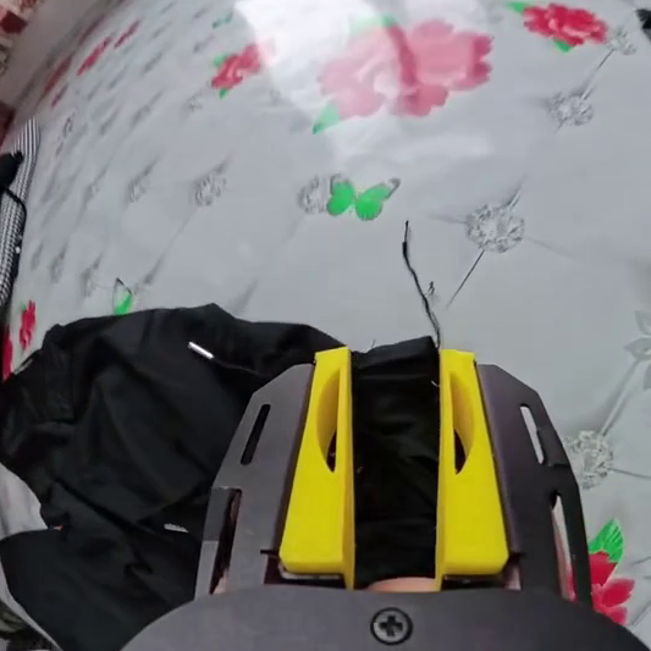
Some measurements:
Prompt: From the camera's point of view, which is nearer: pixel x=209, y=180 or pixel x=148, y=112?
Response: pixel x=209, y=180

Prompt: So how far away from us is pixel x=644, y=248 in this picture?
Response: 12.7 centimetres

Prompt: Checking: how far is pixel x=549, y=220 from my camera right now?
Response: 15.2 centimetres

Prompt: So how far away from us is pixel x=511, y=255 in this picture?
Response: 15.7 centimetres

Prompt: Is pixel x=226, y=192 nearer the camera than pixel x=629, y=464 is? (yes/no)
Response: no

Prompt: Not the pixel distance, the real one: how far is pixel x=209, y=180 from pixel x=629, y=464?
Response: 33.3 centimetres

